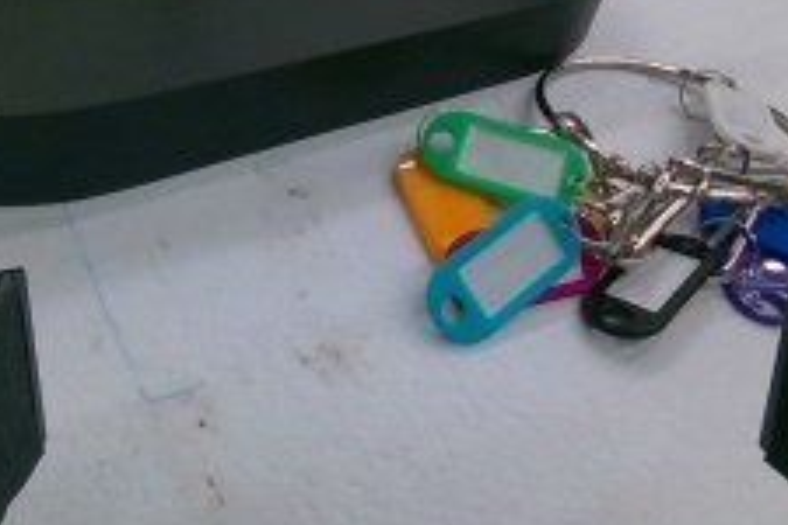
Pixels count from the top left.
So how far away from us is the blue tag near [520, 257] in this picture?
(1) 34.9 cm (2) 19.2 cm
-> 2
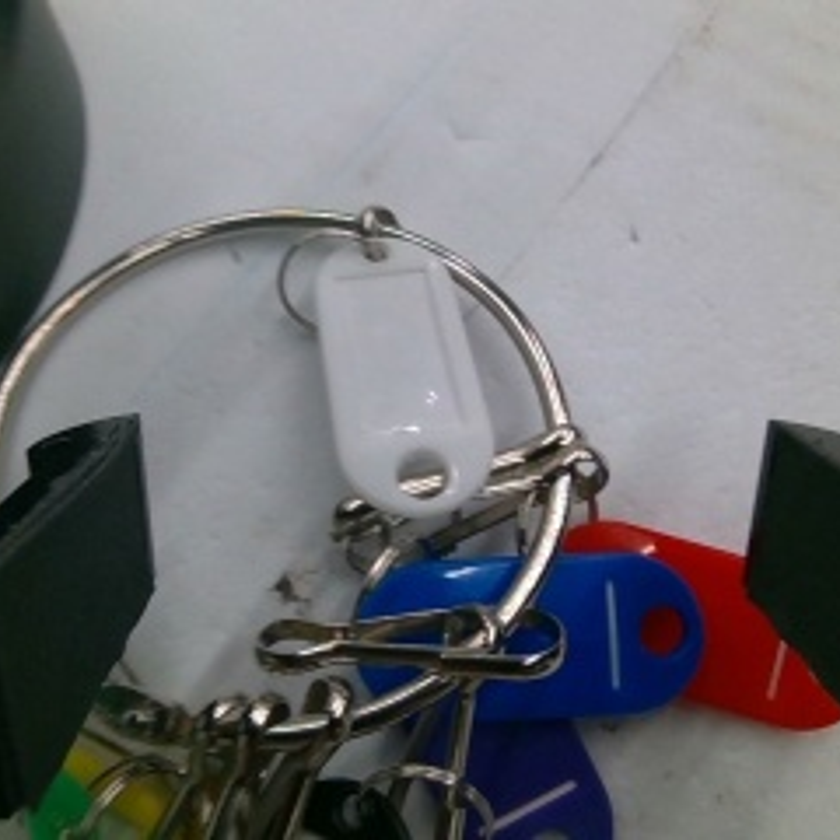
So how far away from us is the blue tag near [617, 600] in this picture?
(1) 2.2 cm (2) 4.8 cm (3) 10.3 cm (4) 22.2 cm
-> 3
